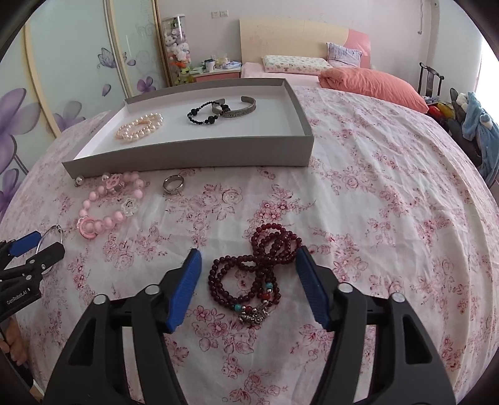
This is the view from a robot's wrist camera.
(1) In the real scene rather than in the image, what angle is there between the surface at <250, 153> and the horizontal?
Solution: 86°
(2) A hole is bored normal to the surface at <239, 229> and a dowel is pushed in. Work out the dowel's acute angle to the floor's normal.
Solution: 0°
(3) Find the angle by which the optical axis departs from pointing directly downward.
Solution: 39°
